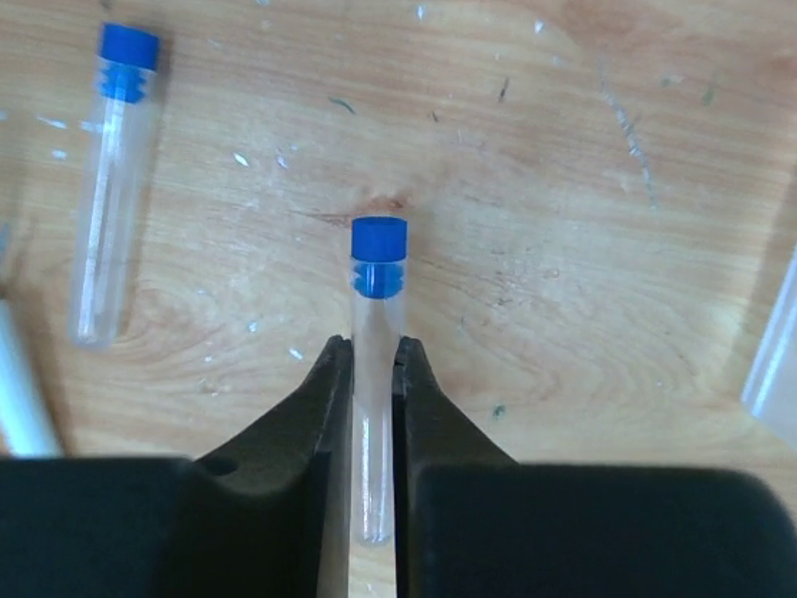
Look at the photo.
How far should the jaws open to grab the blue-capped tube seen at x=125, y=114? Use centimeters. 1.5
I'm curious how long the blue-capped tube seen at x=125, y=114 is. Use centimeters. 8.7
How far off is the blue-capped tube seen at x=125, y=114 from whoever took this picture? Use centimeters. 15.9
